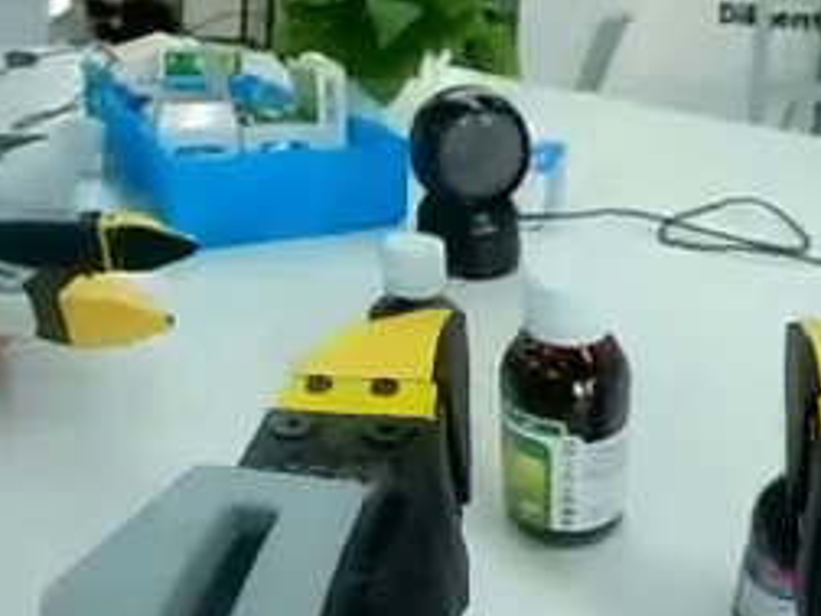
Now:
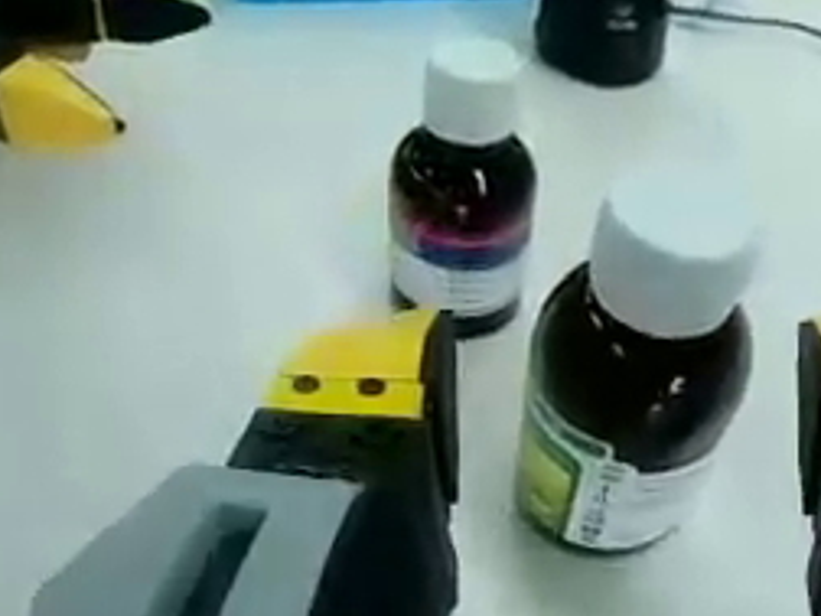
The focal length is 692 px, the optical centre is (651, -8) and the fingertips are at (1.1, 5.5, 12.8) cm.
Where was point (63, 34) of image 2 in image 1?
[79, 267]
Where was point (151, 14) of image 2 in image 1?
[149, 248]
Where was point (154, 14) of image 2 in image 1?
[152, 248]
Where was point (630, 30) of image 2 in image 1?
[491, 234]
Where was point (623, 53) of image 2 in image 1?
[489, 252]
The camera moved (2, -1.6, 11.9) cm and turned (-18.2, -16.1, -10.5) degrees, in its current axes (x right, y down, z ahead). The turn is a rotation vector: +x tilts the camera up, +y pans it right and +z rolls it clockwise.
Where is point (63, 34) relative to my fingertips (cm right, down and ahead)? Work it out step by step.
Same point in image 1: (79, 267)
Lens distortion: too large to triangulate
Estimated depth ≈ 20.5 cm
Right of the camera ≈ -24.0 cm
Down from the camera ≈ 1.7 cm
Offset = (right, down, depth) - fingertips = (-24.0, 1.7, 20.5) - (1.1, 5.5, 12.8) = (-25.1, -3.8, 7.7) cm
Between the fingers? no
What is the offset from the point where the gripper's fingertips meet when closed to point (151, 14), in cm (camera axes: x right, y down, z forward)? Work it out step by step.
Same point in image 1: (149, 248)
Lens distortion: too large to triangulate
Estimated depth ≈ 21.4 cm
Right of the camera ≈ -19.2 cm
Down from the camera ≈ 0.8 cm
Offset = (right, down, depth) - fingertips = (-19.2, 0.8, 21.4) - (1.1, 5.5, 12.8) = (-20.3, -4.7, 8.6) cm
Between the fingers? no
